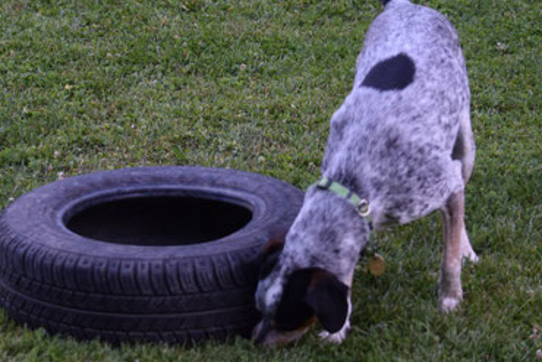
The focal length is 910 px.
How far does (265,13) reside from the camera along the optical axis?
824cm

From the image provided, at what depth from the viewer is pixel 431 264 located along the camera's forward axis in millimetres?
4729

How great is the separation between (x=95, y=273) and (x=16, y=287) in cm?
45

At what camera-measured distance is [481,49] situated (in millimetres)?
7769

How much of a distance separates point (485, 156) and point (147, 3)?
3690mm

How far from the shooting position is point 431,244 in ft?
16.4

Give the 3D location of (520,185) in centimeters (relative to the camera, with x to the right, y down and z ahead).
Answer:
(155, 3, 567)

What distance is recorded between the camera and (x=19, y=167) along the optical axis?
18.9ft

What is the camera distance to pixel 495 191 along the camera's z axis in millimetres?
5576

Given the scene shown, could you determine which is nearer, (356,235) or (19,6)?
(356,235)

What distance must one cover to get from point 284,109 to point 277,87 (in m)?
0.36

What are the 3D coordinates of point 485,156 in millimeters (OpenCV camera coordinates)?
(1428, -166, 6055)

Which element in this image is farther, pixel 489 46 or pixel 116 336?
pixel 489 46

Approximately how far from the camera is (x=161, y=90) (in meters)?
6.95

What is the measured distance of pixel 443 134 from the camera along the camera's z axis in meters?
4.15

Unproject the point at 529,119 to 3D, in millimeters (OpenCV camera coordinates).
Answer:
(1889, -450, 6639)

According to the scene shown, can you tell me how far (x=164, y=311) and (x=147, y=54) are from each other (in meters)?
4.07

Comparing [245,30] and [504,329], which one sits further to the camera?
[245,30]

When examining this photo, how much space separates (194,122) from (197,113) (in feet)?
0.43

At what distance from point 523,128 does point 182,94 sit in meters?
2.52

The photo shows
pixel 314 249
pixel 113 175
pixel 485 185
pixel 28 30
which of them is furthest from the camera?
pixel 28 30

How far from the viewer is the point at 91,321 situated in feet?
12.4

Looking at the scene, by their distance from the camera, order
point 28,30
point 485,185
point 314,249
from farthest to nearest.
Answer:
point 28,30 → point 485,185 → point 314,249
